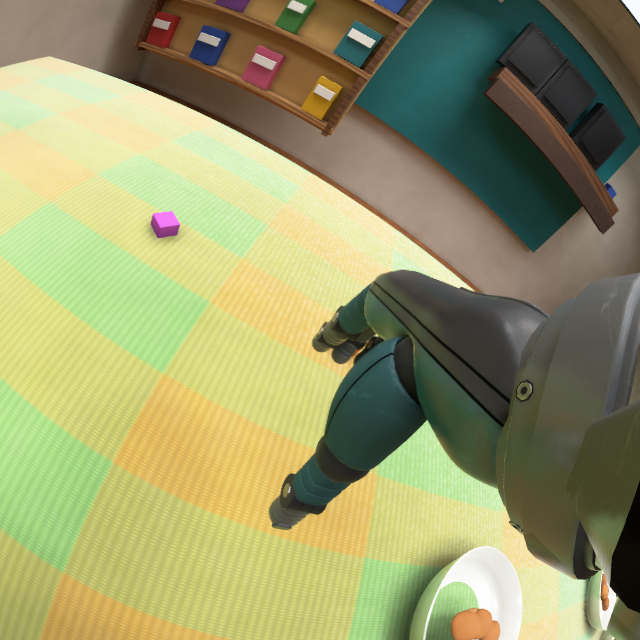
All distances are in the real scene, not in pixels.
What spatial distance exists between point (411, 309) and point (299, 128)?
3.364 m

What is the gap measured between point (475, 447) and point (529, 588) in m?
0.760

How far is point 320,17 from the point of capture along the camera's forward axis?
1.596m

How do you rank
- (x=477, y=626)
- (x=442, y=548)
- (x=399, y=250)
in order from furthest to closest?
1. (x=399, y=250)
2. (x=442, y=548)
3. (x=477, y=626)

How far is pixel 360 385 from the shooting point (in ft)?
0.302

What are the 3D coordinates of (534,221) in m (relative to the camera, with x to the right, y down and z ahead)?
(2.364, -1.086, 2.793)

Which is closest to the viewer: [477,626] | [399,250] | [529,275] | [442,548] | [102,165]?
[477,626]

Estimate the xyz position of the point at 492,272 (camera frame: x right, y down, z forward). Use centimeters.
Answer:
(211.4, -58.2, 343.2)

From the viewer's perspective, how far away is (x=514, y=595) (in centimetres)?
31.6

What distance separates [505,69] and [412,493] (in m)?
2.998

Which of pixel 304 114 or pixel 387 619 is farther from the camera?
pixel 304 114

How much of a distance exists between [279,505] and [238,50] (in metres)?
2.944

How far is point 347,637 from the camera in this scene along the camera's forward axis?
237 millimetres

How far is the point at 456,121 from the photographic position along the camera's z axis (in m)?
2.370

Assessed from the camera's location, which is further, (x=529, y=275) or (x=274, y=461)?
(x=529, y=275)

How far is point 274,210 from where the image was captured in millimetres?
673

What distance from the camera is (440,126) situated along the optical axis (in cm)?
244.7

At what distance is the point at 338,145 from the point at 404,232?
1.184 m

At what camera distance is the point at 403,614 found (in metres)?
0.282

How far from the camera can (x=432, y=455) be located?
0.486m

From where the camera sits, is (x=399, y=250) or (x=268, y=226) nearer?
(x=268, y=226)

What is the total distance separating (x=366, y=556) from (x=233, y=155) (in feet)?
2.961

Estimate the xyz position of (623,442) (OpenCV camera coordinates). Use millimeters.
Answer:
(21, 8, 13)
